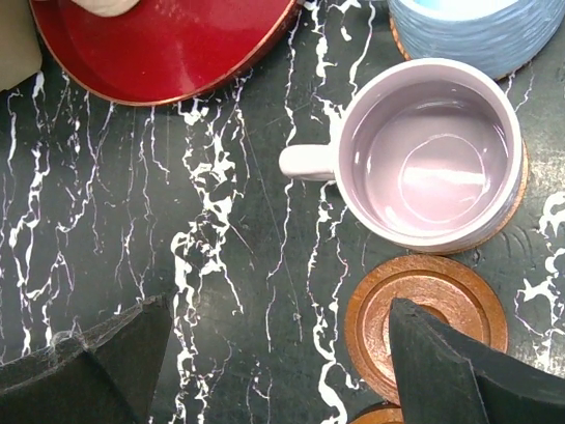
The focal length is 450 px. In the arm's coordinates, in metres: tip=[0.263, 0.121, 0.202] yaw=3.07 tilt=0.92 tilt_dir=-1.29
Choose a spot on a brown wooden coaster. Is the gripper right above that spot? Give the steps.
Brown wooden coaster: at (431, 280)
Where the gripper would land: (391, 271)
Gap right in the image ≈ 0.026 m
Gap up in the image ≈ -0.005 m
Image right, in the arm's axes = (cos(yaw), sin(yaw)) = (cos(3.07), sin(3.07)) = (-0.997, 0.072)
Image up, in the arm's axes = (-sin(yaw), cos(yaw)) = (-0.072, -0.997)
Move = gap right · image right + gap up · image up = 0.026 · (-0.997, 0.072) + (-0.005) · (-0.072, -0.997) = (-0.026, 0.007) m
Goal = tip + move = (0.263, 0.121) + (-0.026, 0.007) = (0.237, 0.128) m
Distance to move = √((-0.026)² + 0.007²) = 0.027 m
Lined up (within 0.02 m)? 0.027 ≥ 0.02, so no
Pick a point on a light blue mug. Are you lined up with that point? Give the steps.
Light blue mug: at (489, 33)
Where the gripper would land: (391, 271)
Gap right in the image ≈ 0.063 m
Gap up in the image ≈ 0.125 m
Image right, in the arm's axes = (cos(yaw), sin(yaw)) = (cos(3.07), sin(3.07)) = (-0.997, 0.072)
Image up, in the arm's axes = (-sin(yaw), cos(yaw)) = (-0.072, -0.997)
Move = gap right · image right + gap up · image up = 0.063 · (-0.997, 0.072) + 0.125 · (-0.072, -0.997) = (-0.072, -0.120) m
Goal = tip + move = (0.263, 0.121) + (-0.072, -0.120) = (0.191, 0.001) m
Distance to move = √((-0.072)² + (-0.120)²) = 0.140 m
Lined up (within 0.02 m)? 0.140 ≥ 0.02, so no
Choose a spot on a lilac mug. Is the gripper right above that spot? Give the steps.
Lilac mug: at (422, 160)
Where the gripper would land: (391, 271)
Gap right in the image ≈ 0.020 m
Gap up in the image ≈ 0.076 m
Image right, in the arm's axes = (cos(yaw), sin(yaw)) = (cos(3.07), sin(3.07)) = (-0.997, 0.072)
Image up, in the arm's axes = (-sin(yaw), cos(yaw)) = (-0.072, -0.997)
Move = gap right · image right + gap up · image up = 0.020 · (-0.997, 0.072) + 0.076 · (-0.072, -0.997) = (-0.025, -0.074) m
Goal = tip + move = (0.263, 0.121) + (-0.025, -0.074) = (0.238, 0.047) m
Distance to move = √((-0.025)² + (-0.074)²) = 0.078 m
Lined up (within 0.02 m)? 0.078 ≥ 0.02, so no
